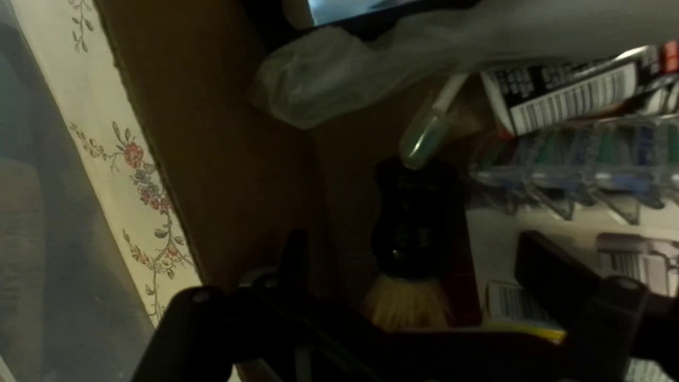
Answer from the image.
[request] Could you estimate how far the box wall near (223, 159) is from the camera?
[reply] Approximately 13.4cm.
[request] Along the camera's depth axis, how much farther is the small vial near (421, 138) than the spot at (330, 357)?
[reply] Looks like 6.2cm.
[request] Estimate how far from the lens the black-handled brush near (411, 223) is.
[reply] 16.4cm or so.
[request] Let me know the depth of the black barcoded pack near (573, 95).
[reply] It's 13.1cm away.
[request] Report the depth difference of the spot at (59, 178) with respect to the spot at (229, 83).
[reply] The spot at (59, 178) sits 8.7cm further back.
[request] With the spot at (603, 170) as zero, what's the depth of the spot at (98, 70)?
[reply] 7.4cm.
